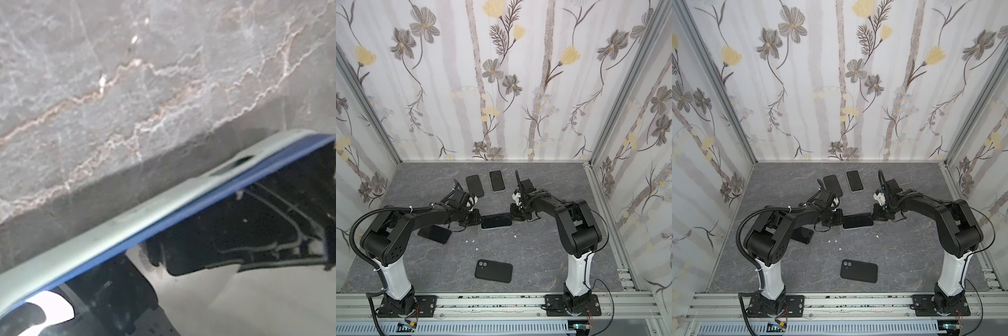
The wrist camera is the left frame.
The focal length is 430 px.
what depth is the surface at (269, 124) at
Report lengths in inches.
7.0 in, roughly.

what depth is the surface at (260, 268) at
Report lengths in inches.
5.9 in, roughly.

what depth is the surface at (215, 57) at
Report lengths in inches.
5.9 in, roughly.

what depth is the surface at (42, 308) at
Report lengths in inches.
3.6 in, roughly.

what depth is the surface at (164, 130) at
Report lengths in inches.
5.3 in, roughly.

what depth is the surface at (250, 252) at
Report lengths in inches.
5.8 in, roughly.

